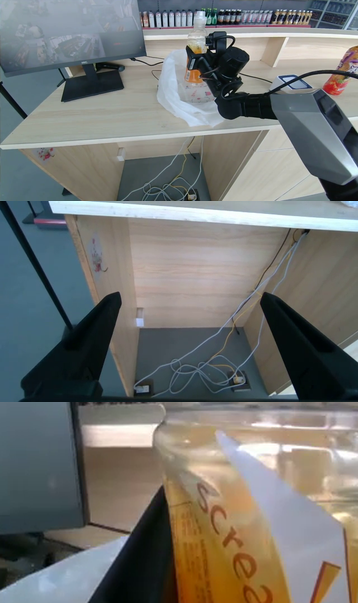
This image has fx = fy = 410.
Depth to the spot at pixel 146,477, please. Answer: 45.9 cm
How far is the spot at pixel 20,455 away from the spot at pixel 7,475? Answer: 1.9 cm
Estimate the distance that separates the spot at pixel 146,477 and the spot at pixel 106,438. Answer: 11.5 cm
